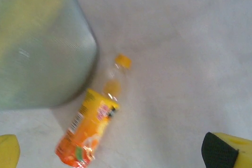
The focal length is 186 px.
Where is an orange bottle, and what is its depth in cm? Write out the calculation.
Pixel: (88, 134)
Endpoints: (68, 164), (127, 57)
Apparent size = sqrt((127 - 68)^2 + (164 - 57)^2) = 122 px
Physical size: about 20.2 cm
Depth = focal length * physical size / apparent size = 186 * 20.2 / 122 = 30.8 cm
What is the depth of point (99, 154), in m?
0.343
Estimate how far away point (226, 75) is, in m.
0.328
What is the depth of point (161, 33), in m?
0.368
